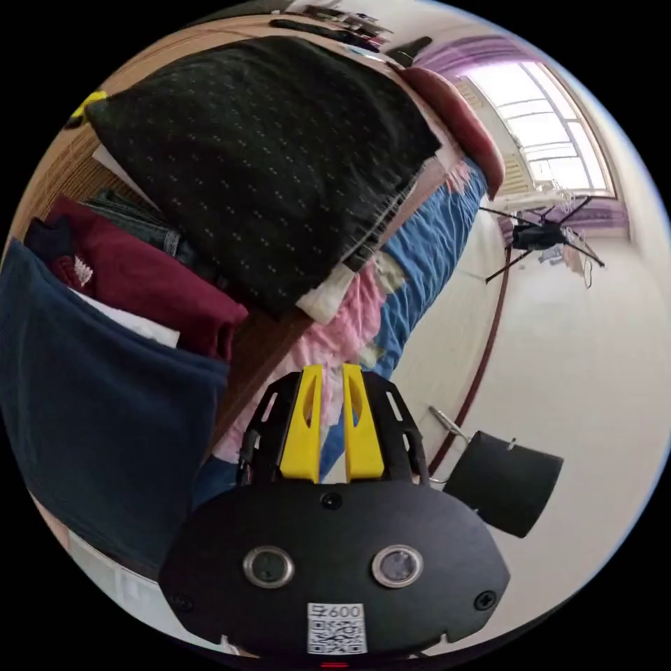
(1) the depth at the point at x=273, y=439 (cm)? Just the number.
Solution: 6.8
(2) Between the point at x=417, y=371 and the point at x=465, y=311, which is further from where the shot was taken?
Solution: point at x=465, y=311
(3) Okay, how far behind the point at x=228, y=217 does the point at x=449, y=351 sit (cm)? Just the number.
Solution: 138.9
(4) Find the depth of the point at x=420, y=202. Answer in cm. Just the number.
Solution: 32.0
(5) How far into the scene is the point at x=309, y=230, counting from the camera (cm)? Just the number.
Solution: 18.4
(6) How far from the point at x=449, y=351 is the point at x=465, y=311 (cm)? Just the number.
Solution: 50.2
